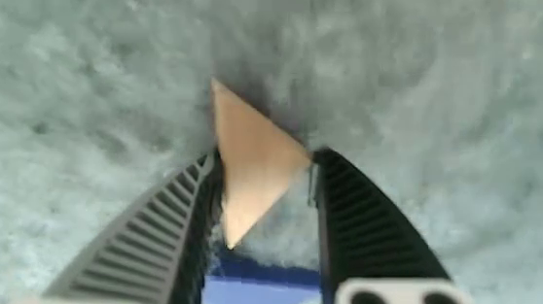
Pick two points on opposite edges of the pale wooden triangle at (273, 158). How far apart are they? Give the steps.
True span ≈ 2.4 cm
Opposite edges: (223, 163), (310, 156)
Span in pixels = √((310 - 223)² + (163 - 156)²) = 87 px
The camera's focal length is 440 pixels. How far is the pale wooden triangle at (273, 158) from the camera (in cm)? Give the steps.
Distance from the camera = focal length · true span / span in pixels = 440 · 2.4 / 87 = 12.1 cm
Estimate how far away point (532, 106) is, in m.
0.118
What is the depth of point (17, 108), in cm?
11.5
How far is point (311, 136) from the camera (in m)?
0.120
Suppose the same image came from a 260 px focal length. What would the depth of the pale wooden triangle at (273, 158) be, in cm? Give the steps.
Distance from the camera = focal length · true span / span in pixels = 260 · 2.4 / 87 = 7.2 cm
